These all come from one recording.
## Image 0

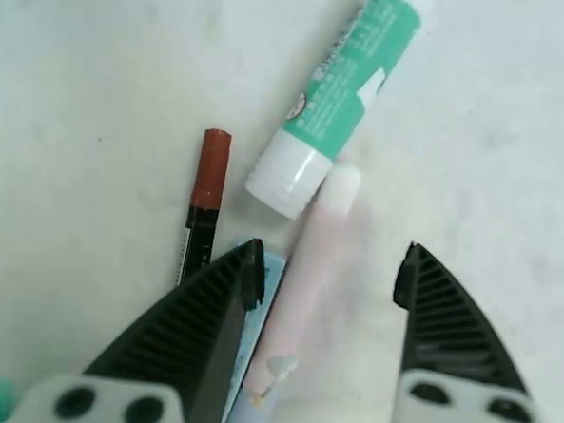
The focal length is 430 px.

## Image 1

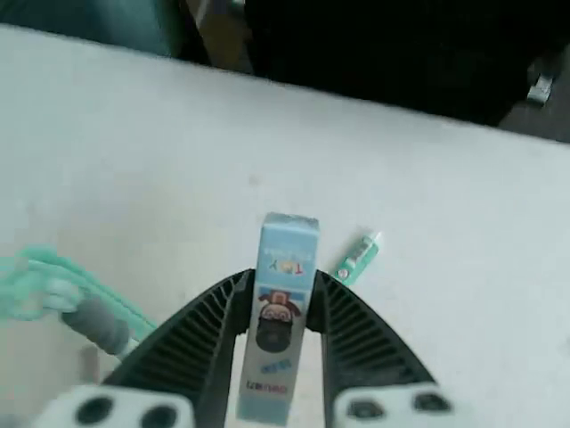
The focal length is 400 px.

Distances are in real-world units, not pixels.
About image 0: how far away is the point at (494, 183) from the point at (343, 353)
3.1 inches.

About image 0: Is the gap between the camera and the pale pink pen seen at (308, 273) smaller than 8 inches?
Yes.

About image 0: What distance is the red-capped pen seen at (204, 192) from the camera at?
6.0 inches.

